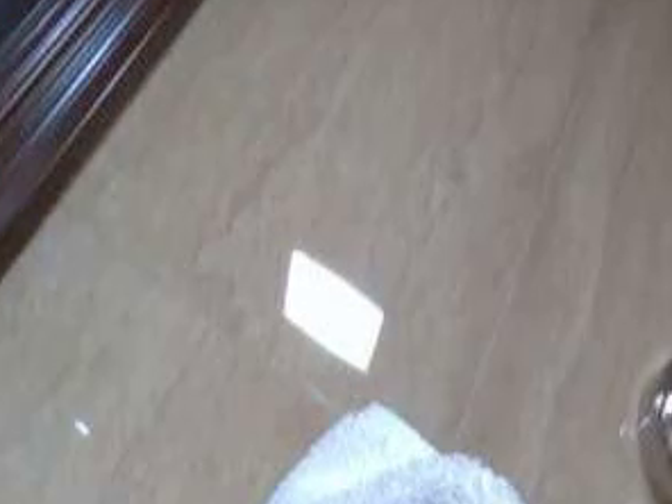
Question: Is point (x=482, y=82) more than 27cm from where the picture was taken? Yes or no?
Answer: yes

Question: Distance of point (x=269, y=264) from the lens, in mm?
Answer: Around 427mm.

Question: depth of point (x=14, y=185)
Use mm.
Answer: I'd say 416mm.

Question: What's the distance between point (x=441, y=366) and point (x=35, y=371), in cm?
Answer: Straight line: 20.8cm.

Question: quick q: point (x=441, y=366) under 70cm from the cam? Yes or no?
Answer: yes

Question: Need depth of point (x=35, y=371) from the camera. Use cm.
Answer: Its depth is about 38.4cm.

